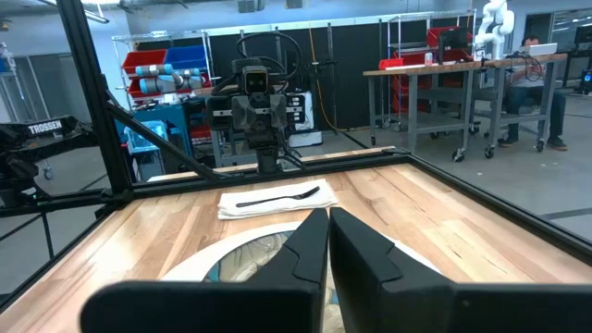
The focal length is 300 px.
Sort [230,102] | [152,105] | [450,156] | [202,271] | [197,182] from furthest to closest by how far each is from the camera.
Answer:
[450,156], [152,105], [197,182], [230,102], [202,271]

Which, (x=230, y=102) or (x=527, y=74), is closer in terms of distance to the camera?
(x=230, y=102)

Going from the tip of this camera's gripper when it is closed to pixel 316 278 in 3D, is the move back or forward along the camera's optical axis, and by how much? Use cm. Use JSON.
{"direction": "back", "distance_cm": 5.1}

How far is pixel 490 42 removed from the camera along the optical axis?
9.338 feet

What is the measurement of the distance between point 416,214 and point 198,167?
1.661ft

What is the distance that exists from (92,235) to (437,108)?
3839mm

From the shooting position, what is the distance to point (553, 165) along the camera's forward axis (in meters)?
2.80

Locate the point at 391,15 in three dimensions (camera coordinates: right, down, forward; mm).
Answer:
(1363, -2215, 4325)

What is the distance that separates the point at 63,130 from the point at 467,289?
0.99 metres

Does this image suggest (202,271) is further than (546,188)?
No

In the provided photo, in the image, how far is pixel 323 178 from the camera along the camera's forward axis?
742 mm

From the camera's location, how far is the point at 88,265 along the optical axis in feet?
1.53

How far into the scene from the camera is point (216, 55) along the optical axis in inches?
163.97

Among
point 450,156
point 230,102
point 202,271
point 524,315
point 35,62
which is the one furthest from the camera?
point 35,62

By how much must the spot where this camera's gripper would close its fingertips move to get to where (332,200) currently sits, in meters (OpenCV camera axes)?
(0.057, 0.045, 0.476)

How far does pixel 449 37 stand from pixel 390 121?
4.692ft

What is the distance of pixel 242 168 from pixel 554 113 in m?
3.78

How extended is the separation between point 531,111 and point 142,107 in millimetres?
3882

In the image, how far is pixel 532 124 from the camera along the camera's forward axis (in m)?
3.70

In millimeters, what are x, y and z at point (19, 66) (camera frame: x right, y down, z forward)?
(-3796, -1387, 4059)

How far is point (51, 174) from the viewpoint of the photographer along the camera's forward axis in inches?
141.99

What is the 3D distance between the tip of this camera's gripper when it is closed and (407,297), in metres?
0.06

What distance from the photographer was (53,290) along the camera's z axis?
41.3cm

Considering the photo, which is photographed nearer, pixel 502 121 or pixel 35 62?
pixel 502 121

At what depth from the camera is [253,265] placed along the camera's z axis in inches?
15.99

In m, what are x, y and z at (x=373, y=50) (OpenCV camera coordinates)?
(1.099, -1.711, 4.356)

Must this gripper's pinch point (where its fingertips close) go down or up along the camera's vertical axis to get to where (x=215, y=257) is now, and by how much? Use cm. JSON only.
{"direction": "down", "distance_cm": 11.6}
